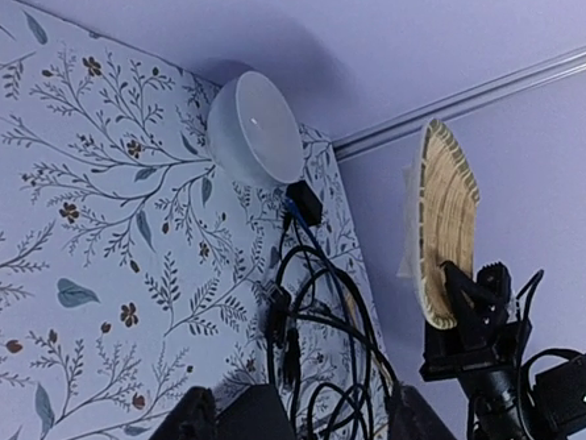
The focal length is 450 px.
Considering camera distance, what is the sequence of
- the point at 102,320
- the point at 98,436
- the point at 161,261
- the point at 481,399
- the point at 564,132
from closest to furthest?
1. the point at 98,436
2. the point at 102,320
3. the point at 161,261
4. the point at 481,399
5. the point at 564,132

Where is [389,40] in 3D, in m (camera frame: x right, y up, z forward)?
(0.109, 0.202, 0.471)

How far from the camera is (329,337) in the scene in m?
0.548

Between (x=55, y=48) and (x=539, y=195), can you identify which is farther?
(x=539, y=195)

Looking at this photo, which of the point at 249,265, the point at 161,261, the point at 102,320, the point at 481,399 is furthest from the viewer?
the point at 249,265

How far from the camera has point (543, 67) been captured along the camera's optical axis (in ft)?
2.065

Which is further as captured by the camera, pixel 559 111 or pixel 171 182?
pixel 559 111

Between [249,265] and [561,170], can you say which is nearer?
[249,265]

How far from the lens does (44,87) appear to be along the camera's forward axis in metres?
0.274

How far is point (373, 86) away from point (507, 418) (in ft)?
1.478

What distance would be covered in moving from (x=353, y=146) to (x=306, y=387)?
46.2 cm

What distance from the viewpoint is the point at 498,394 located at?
0.360m

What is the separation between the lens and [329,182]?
0.696m

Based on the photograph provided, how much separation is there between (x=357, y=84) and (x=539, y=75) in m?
0.331

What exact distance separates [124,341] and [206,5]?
0.270m

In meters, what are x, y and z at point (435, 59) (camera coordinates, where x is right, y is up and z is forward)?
(0.189, 0.209, 0.546)

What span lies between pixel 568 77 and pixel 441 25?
1.109 feet

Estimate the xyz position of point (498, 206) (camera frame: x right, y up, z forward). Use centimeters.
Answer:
(33.9, 1.8, 69.0)

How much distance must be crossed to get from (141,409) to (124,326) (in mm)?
58

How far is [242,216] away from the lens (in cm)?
45.9

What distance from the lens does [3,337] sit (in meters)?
0.208

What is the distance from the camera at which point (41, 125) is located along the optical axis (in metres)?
0.266

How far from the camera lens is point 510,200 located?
0.681 meters
